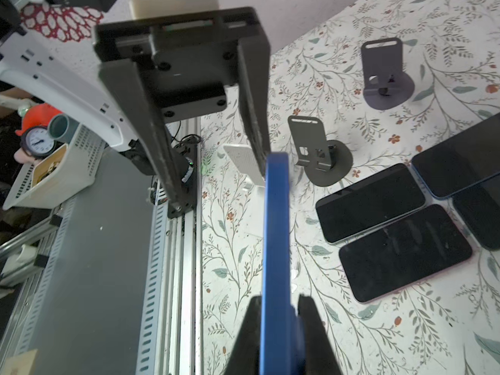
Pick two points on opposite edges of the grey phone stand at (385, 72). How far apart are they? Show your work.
Actual span ≈ 11.6 cm
Edges: (380, 39), (392, 107)
Apparent span = √((392 − 380)² + (107 − 39)²) = 69 px
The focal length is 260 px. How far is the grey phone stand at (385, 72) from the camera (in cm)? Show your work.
Depth = focal length × actual span ÷ apparent span = 260 × 11.6 ÷ 69 = 43.7 cm
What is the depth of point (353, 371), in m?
0.290
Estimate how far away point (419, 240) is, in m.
0.315
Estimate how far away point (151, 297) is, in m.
0.466
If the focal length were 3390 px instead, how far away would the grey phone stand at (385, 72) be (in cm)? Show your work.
Depth = focal length × actual span ÷ apparent span = 3390 × 11.6 ÷ 69 = 569.9 cm
